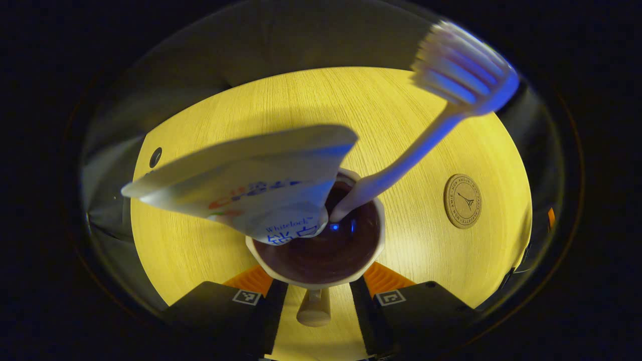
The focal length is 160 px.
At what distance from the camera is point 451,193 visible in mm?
174

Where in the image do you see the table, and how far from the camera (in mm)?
(211,235), 169 mm

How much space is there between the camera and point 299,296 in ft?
0.478

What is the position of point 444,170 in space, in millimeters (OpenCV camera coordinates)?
(185, -23, 186)

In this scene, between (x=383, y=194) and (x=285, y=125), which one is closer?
(x=383, y=194)

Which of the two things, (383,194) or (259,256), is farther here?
(383,194)

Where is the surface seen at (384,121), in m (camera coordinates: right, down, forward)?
(0.096, -0.107, 0.211)

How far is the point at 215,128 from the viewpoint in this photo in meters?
0.223

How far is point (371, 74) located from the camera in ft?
0.816

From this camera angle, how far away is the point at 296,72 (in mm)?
259

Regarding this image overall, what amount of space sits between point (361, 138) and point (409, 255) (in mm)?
183

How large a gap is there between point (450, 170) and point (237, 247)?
1.057ft

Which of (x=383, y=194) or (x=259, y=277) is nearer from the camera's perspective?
(x=259, y=277)

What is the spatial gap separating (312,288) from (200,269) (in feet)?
0.659

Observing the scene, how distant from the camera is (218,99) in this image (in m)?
0.249

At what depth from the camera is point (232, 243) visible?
0.167 metres

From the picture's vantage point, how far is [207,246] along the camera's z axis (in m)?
0.164

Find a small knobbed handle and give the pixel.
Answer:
(313,310)

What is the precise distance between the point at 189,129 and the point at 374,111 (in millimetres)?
351
